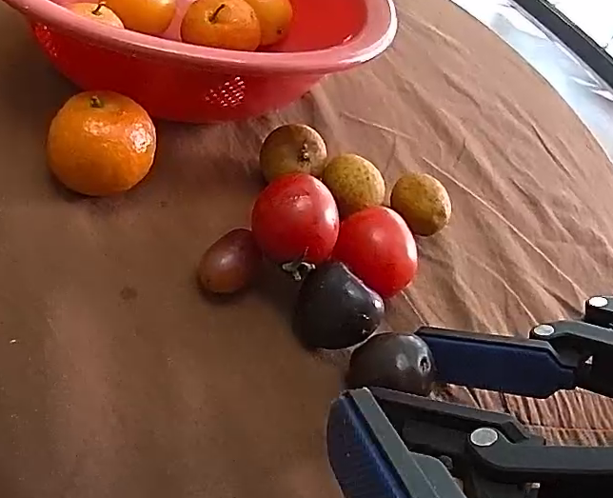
Along the viewing direction, how far away is point <594, 187>? No need to be exact. -> ~36 centimetres.
Point <279, 244> is how far from point <324, 87>? No need to be exact. -> ~15 centimetres.
depth check: point <324, 87> beyond point <595, 22>? -> No.
Can you tell how far point <351, 373> is from the camera? No need to be exact. -> ~19 centimetres.
Does point <222, 200> lie beyond 9 centimetres of the camera? -> Yes.
From this vantage point, how far off is point <282, 56>? No need to be exact. -> ~20 centimetres.
Could you estimate how far point <279, 244> is from the camera? No need to be exact. -> ~19 centimetres.
I want to know how far point <351, 373> is from point <595, 22>. No need to be exact. -> ~249 centimetres.
